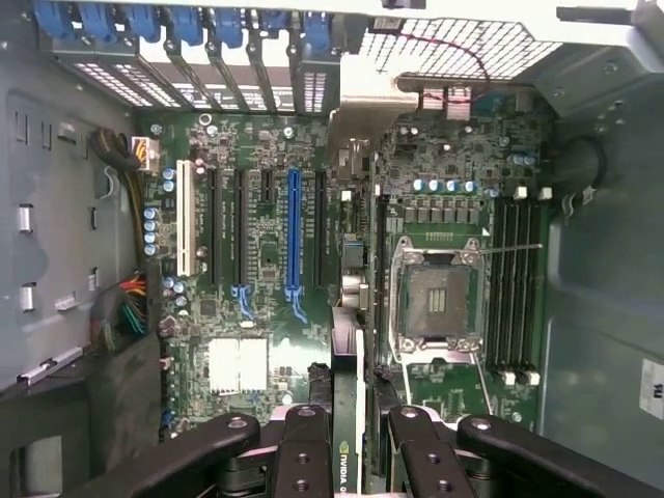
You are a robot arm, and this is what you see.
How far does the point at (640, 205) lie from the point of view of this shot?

9.3 inches

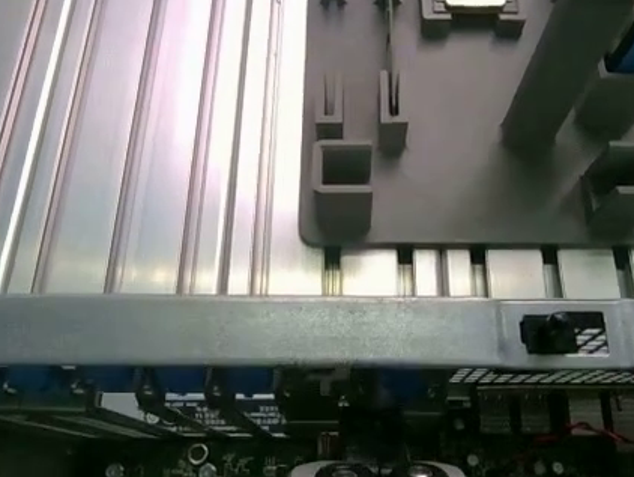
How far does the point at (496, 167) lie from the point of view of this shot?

13.3 inches

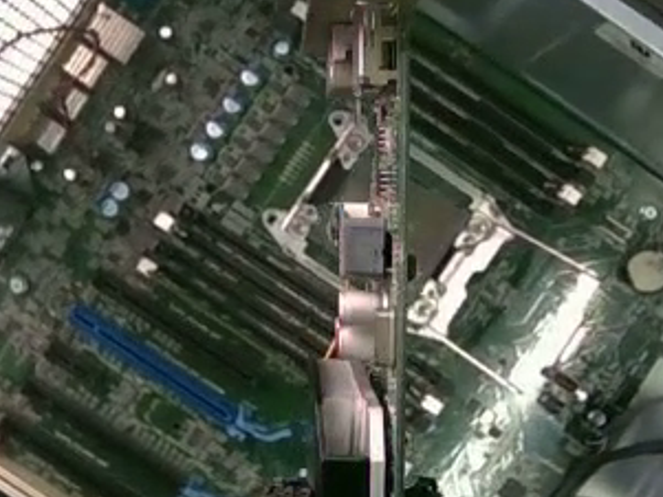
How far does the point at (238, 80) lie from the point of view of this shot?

16.0 inches

